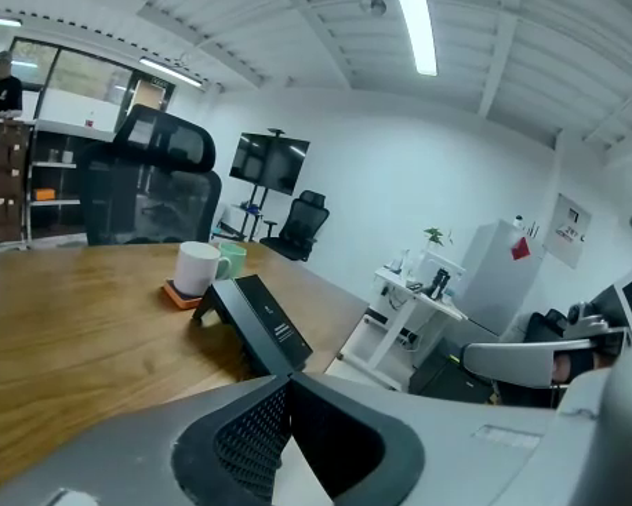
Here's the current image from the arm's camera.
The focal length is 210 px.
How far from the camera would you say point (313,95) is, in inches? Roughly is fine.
The camera is 99 inches from point (313,95).

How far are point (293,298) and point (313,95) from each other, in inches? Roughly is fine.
About 119 inches, straight-line.

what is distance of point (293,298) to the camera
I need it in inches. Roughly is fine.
Maybe 22 inches.

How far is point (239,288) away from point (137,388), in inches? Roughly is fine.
Somewhere around 8 inches.

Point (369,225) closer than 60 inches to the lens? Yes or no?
No.

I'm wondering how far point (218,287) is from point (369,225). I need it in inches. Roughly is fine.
Straight line: 82 inches.

